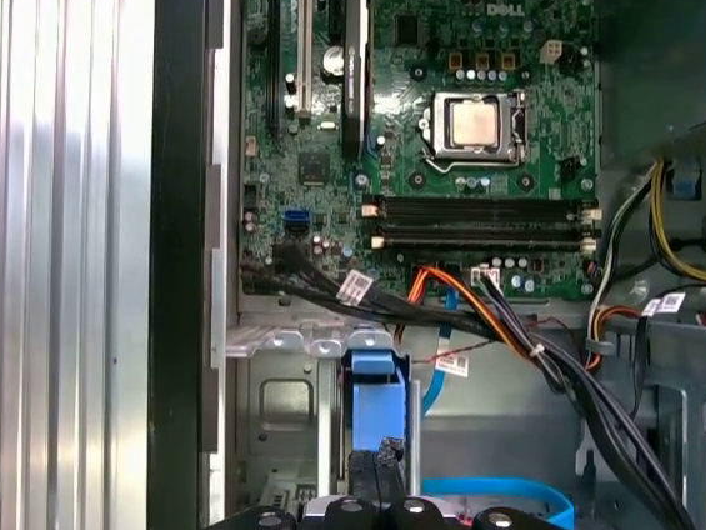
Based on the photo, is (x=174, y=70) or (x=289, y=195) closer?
(x=174, y=70)

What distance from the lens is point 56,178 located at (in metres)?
0.35

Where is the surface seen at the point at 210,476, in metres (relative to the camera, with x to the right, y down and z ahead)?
(-0.053, 0.079, 0.180)

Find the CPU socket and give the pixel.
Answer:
(475, 123)

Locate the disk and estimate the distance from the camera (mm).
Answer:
(375,379), 201 mm

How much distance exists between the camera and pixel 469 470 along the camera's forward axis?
352 mm

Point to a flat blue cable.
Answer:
(494, 491)

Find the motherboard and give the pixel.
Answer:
(445, 135)

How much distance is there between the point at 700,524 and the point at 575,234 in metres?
0.19

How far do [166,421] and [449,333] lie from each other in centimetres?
17.8

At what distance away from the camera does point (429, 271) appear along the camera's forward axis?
30.9 centimetres

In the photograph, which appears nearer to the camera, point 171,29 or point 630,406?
point 171,29

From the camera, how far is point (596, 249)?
35.0 centimetres

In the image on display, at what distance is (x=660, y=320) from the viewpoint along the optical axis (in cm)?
27.8

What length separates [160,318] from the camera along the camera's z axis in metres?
0.18

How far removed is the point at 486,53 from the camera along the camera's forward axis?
34.7 centimetres

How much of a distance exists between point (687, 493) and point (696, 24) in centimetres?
24.4

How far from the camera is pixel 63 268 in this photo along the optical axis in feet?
1.14

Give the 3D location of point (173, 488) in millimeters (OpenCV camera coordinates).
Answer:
(-65, 80, 174)

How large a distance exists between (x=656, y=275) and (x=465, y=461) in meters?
0.19
